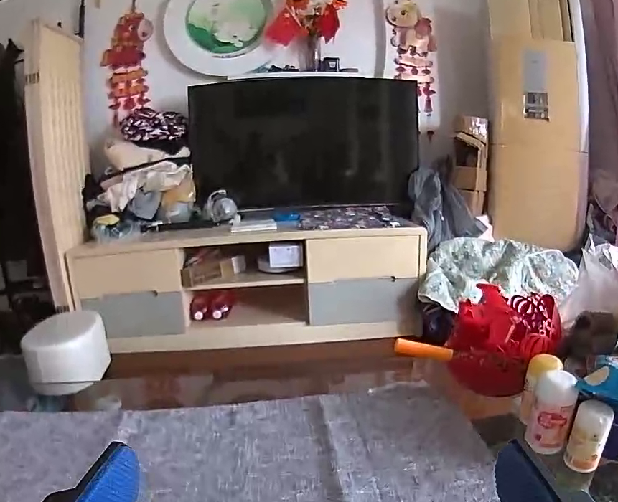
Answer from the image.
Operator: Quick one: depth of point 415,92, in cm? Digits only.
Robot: 206.6
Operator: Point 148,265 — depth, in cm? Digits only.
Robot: 169.4
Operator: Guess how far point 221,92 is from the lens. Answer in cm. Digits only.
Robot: 196.4
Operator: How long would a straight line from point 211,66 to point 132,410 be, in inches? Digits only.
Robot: 73.0
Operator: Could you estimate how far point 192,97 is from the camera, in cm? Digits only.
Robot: 194.4
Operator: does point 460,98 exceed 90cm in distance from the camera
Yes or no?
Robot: yes
